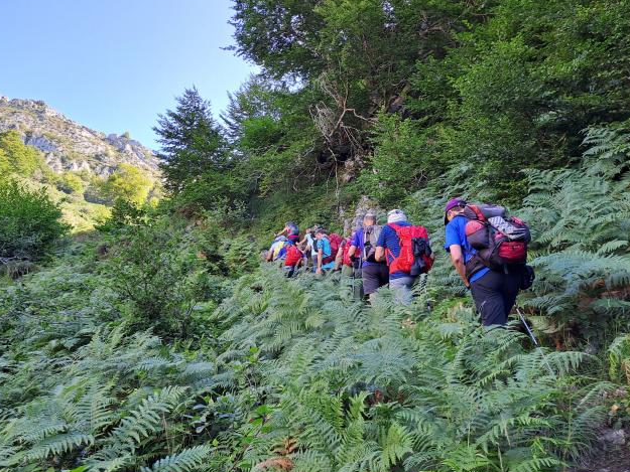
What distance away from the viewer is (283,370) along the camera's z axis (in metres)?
3.42

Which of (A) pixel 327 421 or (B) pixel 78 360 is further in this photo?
(B) pixel 78 360

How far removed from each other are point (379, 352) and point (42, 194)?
71.9 feet

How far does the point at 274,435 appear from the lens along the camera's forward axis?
9.34 feet

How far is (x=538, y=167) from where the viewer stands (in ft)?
24.6

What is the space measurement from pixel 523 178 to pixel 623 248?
2.77 m

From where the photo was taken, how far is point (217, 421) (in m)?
3.32

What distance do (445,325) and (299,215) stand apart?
41.8 feet

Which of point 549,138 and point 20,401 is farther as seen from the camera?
point 549,138

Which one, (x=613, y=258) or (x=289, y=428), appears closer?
(x=289, y=428)

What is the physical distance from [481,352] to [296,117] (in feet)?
46.0

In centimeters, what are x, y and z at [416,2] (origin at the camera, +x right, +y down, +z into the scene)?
(329, -768, 1245)

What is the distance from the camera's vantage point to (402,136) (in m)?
10.4

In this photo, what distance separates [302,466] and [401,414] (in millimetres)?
723

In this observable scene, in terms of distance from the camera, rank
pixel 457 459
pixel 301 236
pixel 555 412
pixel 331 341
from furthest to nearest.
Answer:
1. pixel 301 236
2. pixel 331 341
3. pixel 555 412
4. pixel 457 459

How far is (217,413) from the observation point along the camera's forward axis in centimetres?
337

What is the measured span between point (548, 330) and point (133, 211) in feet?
22.1

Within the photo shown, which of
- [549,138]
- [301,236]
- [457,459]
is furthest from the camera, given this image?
[301,236]

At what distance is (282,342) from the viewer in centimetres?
487

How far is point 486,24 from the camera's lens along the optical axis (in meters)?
12.3

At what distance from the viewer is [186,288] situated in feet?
22.5

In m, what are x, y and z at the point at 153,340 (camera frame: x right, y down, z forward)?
(-1.94, 1.25, 4.43)

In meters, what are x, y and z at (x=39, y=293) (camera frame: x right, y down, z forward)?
(-6.31, 1.31, 8.21)
